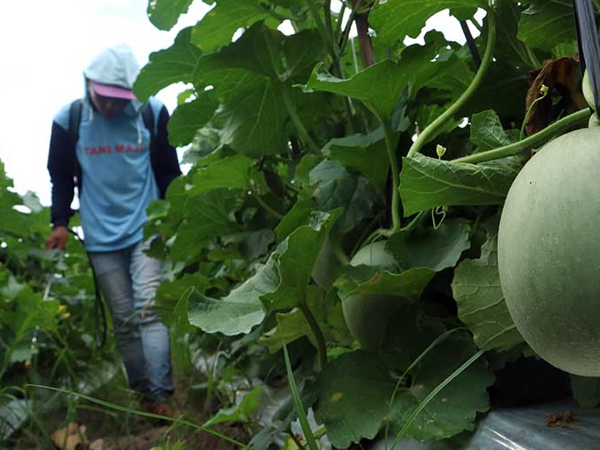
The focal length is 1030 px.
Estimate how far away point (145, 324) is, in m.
4.64
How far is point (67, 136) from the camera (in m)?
4.73
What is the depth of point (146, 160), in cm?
490.3
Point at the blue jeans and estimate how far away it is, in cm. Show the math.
Position in the image: (137, 317)
Edges: (121, 250), (158, 401)
Size in the image = sqrt((158 - 121)^2 + (401 - 250)^2) = 155 px
Actual size: about 71.2 cm
Depth = focal length * actual size / size in the image = 1030 * 71.2 / 155 = 473.1 cm
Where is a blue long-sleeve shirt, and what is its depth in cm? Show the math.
Position in the image: (110, 173)
Edges: (88, 250), (132, 103)
Size in the image = sqrt((132 - 88)^2 + (250 - 103)^2) = 153 px
Actual size: about 70.9 cm
Depth = focal length * actual size / size in the image = 1030 * 70.9 / 153 = 477.3 cm
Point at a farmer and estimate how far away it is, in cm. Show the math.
Position in the image: (117, 209)
Edges: (96, 56), (146, 409)
Size in the image = sqrt((146 - 96)^2 + (409 - 56)^2) = 357 px
Actual size: about 163.8 cm
Depth = focal length * actual size / size in the image = 1030 * 163.8 / 357 = 472.6 cm
